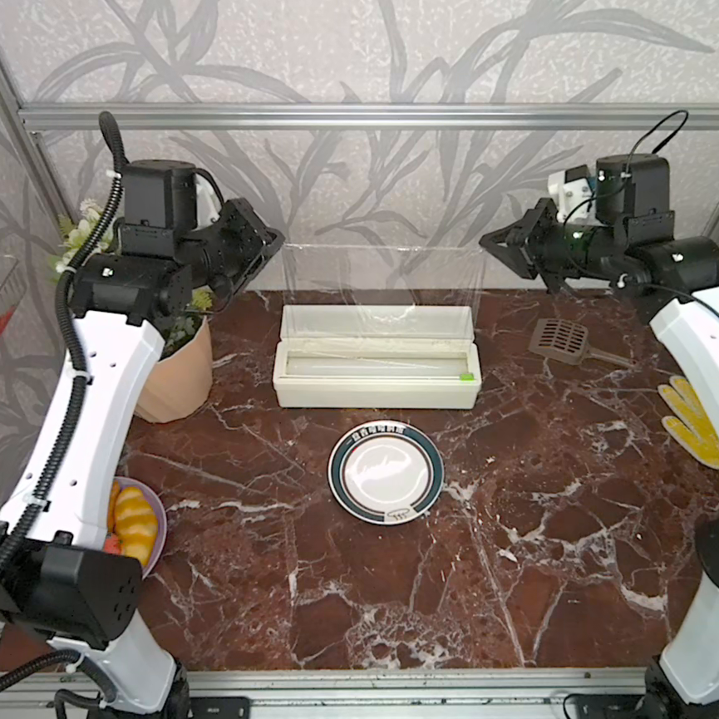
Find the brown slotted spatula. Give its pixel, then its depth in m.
(563, 340), 1.128 m
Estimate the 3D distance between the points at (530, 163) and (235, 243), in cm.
62.9
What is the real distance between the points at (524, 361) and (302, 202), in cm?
50.3
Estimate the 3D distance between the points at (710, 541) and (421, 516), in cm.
46.0
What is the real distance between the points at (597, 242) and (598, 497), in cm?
48.5
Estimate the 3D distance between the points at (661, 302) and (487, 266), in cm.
70.4
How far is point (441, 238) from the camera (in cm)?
117.9
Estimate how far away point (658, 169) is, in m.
0.566
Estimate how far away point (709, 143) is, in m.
1.026
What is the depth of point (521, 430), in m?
1.039
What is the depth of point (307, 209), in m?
1.125
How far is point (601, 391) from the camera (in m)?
1.086
